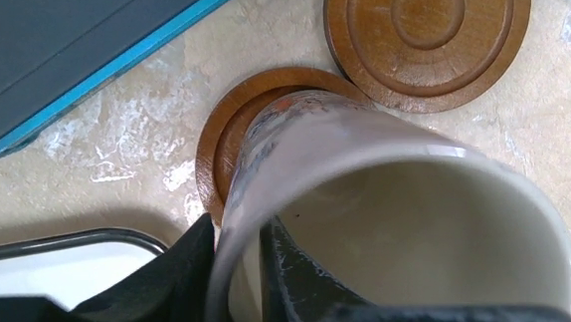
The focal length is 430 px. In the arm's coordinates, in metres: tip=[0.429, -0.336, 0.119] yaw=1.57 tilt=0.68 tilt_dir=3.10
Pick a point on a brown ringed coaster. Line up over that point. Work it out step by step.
Brown ringed coaster: at (427, 8)
Spot straight below the gripper: (242, 170)
Offset right in the picture ≈ 0.099 m
Offset up in the picture ≈ 0.086 m
Picture right, in the arm's axes = (cos(yaw), sin(yaw)) = (cos(1.57), sin(1.57)) = (0.001, 1.000)
Picture up, in the arm's axes = (-sin(yaw), cos(yaw)) = (-1.000, 0.001)
Move = offset right × picture right + offset up × picture up = 0.099 × (0.001, 1.000) + 0.086 × (-1.000, 0.001) = (-0.086, 0.099) m
Target = tip + move = (0.429, -0.336) + (-0.086, 0.099) = (0.343, -0.237) m
Length of the move = √((-0.086)² + 0.099²) = 0.131 m
Lined up to begin with (within 0.02 m)? 0.131 ≥ 0.02, so no
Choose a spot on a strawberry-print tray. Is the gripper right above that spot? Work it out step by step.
Strawberry-print tray: at (64, 267)
Spot straight below the gripper: (242, 170)
Offset right in the picture ≈ -0.103 m
Offset up in the picture ≈ -0.059 m
Picture right, in the arm's axes = (cos(yaw), sin(yaw)) = (cos(1.57), sin(1.57)) = (0.001, 1.000)
Picture up, in the arm's axes = (-sin(yaw), cos(yaw)) = (-1.000, 0.001)
Move = offset right × picture right + offset up × picture up = -0.103 × (0.001, 1.000) + (-0.059) × (-1.000, 0.001) = (0.059, -0.103) m
Target = tip + move = (0.429, -0.336) + (0.059, -0.103) = (0.488, -0.439) m
Length of the move = √(0.059² + (-0.103)²) = 0.119 m
Lined up (within 0.02 m)? 0.119 ≥ 0.02, so no
